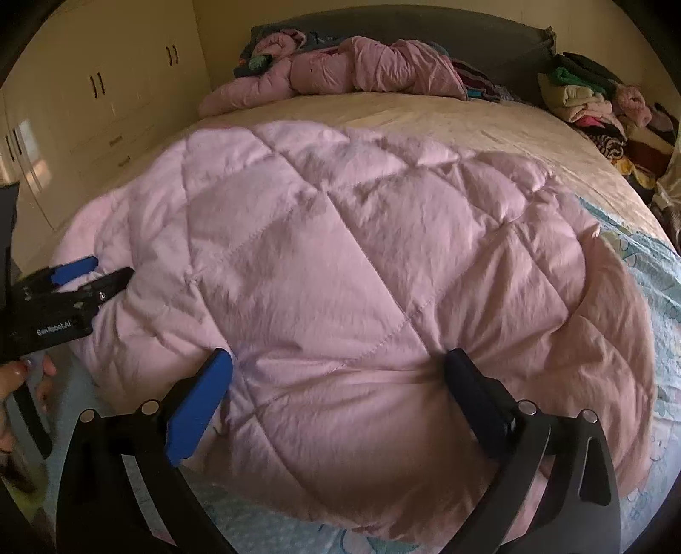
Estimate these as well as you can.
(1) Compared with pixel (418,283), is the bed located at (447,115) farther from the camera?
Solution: Yes.
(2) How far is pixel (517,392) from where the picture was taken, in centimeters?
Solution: That's 8.5 cm.
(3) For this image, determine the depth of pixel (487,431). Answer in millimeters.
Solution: Depth: 63 mm.
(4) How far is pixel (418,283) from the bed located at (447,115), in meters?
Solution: Best guess: 0.680 m.
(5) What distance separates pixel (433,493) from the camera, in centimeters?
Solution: 6.6 cm.
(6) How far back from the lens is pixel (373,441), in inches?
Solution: 3.2 in or so.
